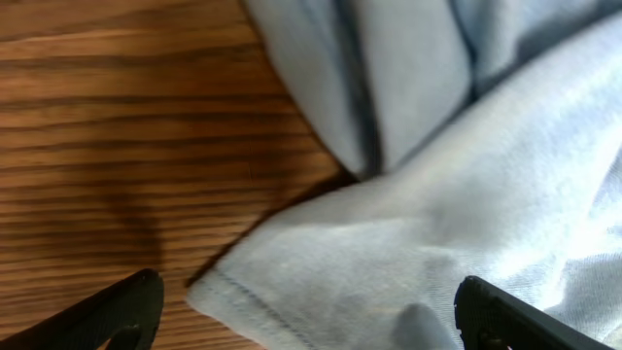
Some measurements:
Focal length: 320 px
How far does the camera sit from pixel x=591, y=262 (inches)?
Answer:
4.8 inches
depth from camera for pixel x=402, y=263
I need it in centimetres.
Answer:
11.3 centimetres
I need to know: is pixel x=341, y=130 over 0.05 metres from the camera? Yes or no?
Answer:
yes
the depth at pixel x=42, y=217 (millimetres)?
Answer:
94 millimetres
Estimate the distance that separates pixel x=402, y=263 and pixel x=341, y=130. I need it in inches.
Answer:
2.1 inches
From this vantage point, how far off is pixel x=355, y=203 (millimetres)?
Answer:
103 millimetres
